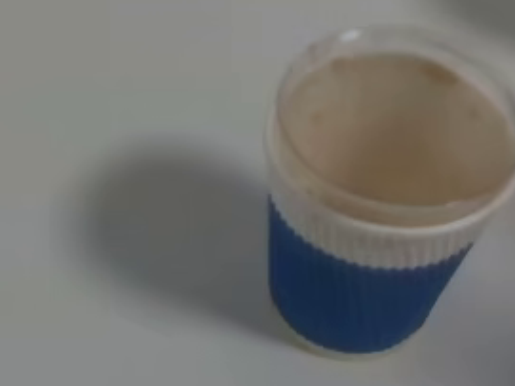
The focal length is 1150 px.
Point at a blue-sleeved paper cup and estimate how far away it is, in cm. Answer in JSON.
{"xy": [386, 210], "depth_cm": 32.7}
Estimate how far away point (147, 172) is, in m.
0.461
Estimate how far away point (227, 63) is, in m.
0.498
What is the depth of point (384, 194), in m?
0.359
